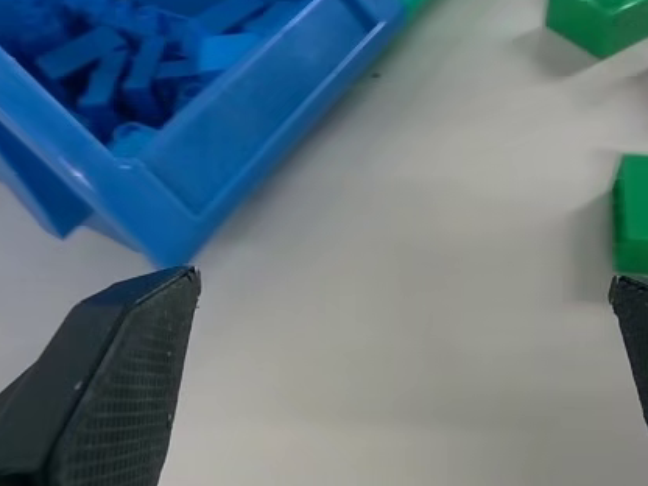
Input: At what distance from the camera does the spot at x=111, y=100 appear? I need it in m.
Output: 0.222 metres, roughly.
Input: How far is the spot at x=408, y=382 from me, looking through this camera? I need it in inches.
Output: Close to 6.3 inches.
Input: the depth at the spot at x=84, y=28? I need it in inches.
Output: 10.3 inches.
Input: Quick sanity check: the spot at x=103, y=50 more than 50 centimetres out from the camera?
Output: no
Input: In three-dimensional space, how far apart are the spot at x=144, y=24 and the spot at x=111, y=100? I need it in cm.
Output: Straight line: 4.2 centimetres.
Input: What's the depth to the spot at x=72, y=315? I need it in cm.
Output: I'd estimate 7.8 centimetres.
